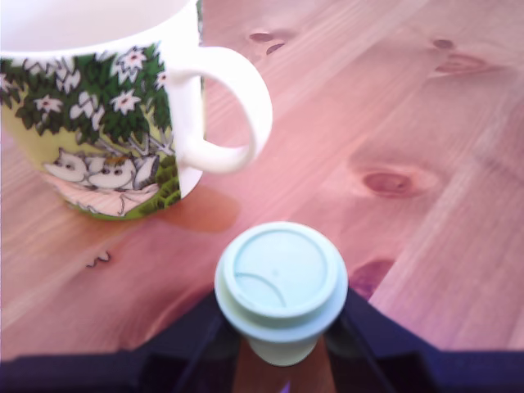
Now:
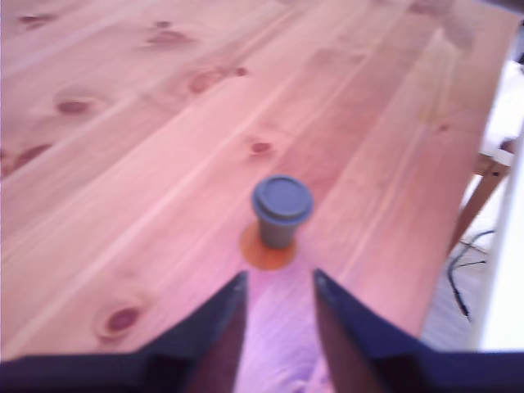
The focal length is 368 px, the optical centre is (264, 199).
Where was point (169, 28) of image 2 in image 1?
[455, 49]
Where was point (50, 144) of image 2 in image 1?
[390, 257]
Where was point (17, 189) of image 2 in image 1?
hidden
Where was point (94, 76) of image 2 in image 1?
[394, 127]
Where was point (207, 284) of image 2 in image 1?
out of view
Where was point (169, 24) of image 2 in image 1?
[452, 43]
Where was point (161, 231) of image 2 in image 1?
out of view
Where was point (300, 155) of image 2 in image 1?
out of view
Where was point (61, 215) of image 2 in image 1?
out of view
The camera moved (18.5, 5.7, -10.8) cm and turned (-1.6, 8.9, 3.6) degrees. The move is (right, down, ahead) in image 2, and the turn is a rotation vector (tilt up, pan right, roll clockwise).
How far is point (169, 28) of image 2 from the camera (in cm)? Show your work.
In image 1: (455, 49)
Lens distortion: small
Without the rotation = (455, 49) rotated by (1.6, -8.9, -3.6) degrees = (380, 37)
Shift in x = 380 - 169 = 211 px
Pixels from centre = 380 - 264 = 116 px
Depth = (focal length × move right - pixels from centre × move ahead) / shift = (368 × 18.5 - 116 × (-10.8)) / 211 = (6808 - (-1252.8)) / 211 = 8060.8 / 211 = 38.2 cm
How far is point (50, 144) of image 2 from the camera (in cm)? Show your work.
In image 1: (390, 257)
Lens distortion: small
Without the rotation = (390, 257) rotated by (1.6, -8.9, -3.6) degrees = (331, 238)
Shift in x = 331 - 50 = 281 px
Pixels from centre = 331 - 264 = 67 px
Depth = (focal length × move right - pixels from centre × move ahead) / shift = (368 × 18.5 - 67 × (-10.8)) / 281 = (6808 - (-723.6)) / 281 = 7531.6 / 281 = 26.8 cm
